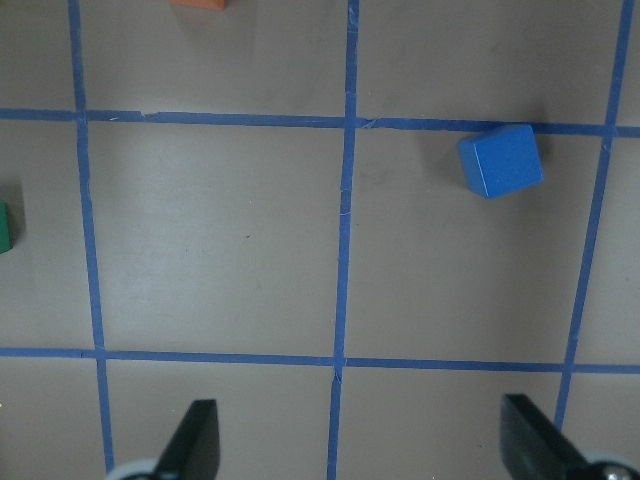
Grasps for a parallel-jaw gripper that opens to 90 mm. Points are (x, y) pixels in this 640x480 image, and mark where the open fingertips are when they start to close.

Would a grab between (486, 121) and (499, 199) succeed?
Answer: Yes

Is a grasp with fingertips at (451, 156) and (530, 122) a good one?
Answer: Yes

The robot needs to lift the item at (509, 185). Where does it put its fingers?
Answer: [[466, 194], [525, 123]]

